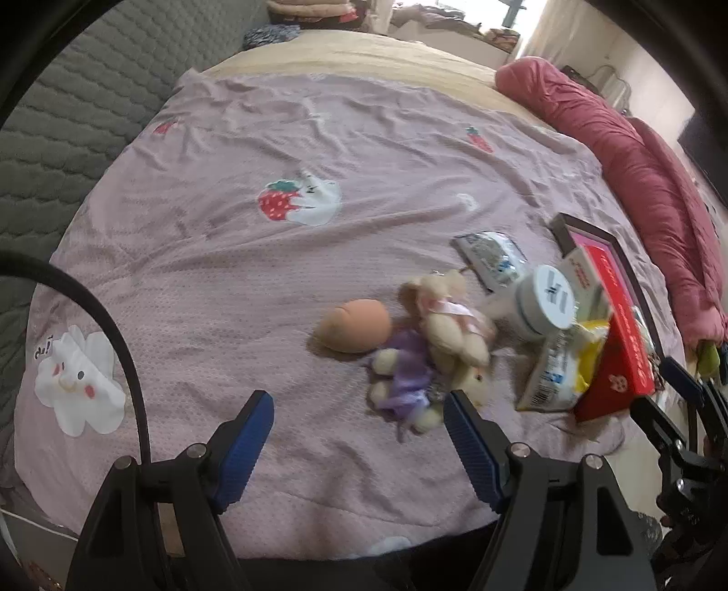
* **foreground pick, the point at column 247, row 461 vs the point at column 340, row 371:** The point at column 247, row 461.
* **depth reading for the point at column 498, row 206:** 0.343 m.
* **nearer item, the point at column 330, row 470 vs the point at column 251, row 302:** The point at column 330, row 470.
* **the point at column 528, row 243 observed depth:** 0.324 m.
